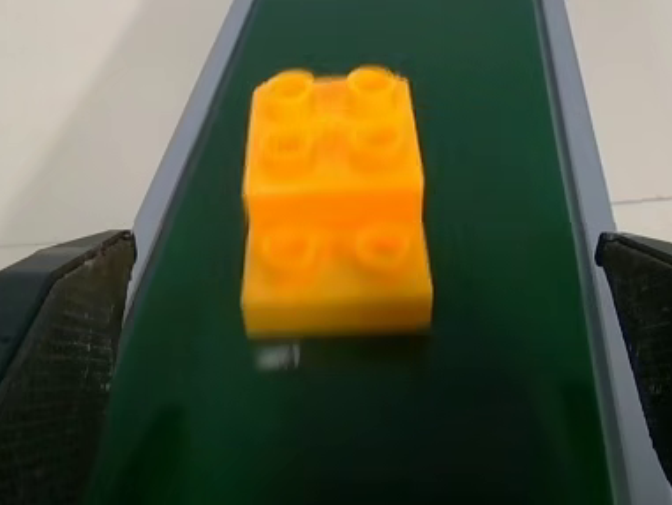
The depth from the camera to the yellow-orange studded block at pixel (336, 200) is 0.112 m.
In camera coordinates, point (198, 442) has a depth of 0.104 m.
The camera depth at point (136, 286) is 0.127 m.
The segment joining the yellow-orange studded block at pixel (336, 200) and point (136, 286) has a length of 0.042 m.
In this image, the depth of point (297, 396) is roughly 0.110 m.
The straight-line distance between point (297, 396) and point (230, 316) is 0.021 m.
